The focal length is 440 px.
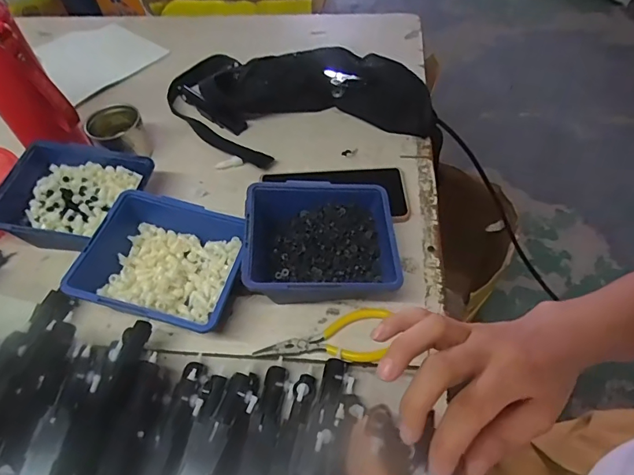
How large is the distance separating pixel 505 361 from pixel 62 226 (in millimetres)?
434

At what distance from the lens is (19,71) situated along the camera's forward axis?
44.6 cm

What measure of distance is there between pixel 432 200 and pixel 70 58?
1.993ft

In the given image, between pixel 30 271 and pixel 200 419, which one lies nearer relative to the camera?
pixel 200 419

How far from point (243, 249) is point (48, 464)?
0.694 feet

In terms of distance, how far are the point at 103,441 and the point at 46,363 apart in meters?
0.08

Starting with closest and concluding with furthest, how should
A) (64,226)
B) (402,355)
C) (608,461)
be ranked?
(402,355)
(608,461)
(64,226)

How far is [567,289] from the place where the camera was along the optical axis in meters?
1.21

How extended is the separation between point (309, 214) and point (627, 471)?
0.36 meters

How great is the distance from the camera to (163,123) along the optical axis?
1.953ft

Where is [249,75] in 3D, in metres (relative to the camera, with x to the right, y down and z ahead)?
(-0.085, -0.205, 0.558)

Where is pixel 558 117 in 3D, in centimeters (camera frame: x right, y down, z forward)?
(73.6, -36.6, 134.5)

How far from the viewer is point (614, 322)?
0.31 metres

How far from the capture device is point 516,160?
1338mm

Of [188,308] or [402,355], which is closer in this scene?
[402,355]

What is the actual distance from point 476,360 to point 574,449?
28.8 cm

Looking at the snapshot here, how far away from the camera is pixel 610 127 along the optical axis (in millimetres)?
1429

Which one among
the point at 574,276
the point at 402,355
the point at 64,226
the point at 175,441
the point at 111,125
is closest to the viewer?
the point at 402,355

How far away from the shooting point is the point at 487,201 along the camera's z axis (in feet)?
3.13

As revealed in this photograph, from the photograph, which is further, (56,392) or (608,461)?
(608,461)

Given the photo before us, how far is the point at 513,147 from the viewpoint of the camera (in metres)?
1.33

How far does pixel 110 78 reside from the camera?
2.201 feet

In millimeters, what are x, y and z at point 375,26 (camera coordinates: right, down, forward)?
(92, -333, 697)
